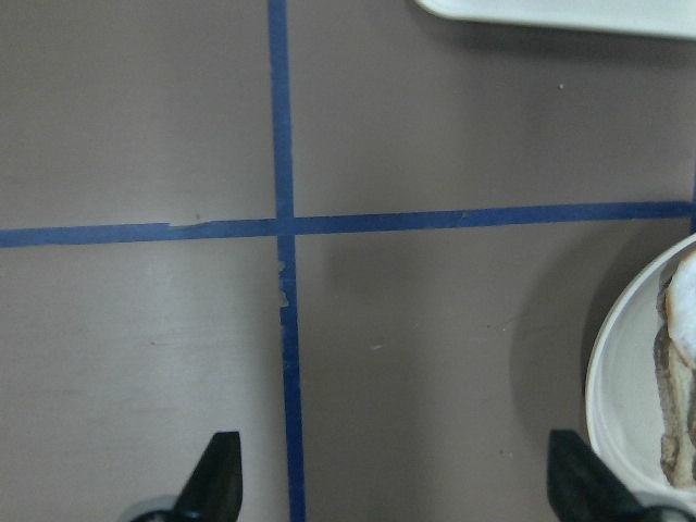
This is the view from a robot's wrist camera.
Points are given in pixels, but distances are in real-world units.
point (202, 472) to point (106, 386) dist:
8.1 inches.
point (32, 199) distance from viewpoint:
10.9 inches.
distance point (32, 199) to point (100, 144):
1.9 inches.
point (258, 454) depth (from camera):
12.1 inches.
